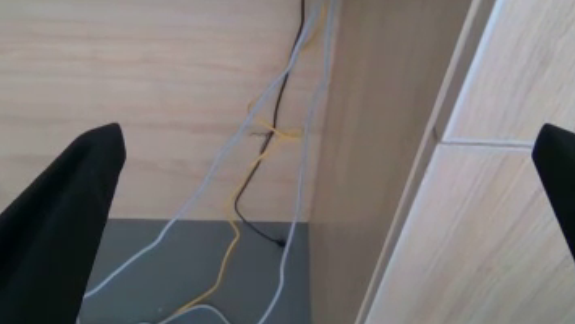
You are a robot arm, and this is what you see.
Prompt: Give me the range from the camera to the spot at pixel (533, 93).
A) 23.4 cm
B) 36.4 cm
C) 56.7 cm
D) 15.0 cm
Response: B

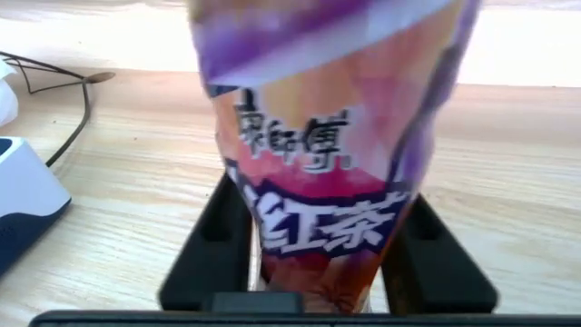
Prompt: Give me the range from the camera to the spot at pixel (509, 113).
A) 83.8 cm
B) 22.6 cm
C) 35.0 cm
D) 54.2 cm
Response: C

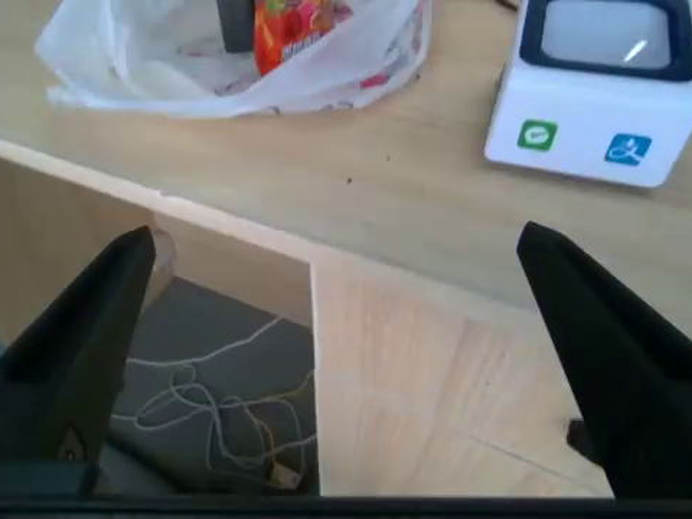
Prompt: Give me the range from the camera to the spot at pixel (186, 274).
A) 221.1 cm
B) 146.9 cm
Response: B

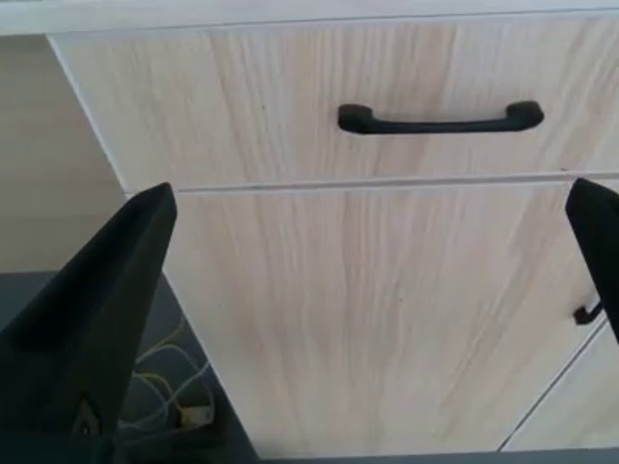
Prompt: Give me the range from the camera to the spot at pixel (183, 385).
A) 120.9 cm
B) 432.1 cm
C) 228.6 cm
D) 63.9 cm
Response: A

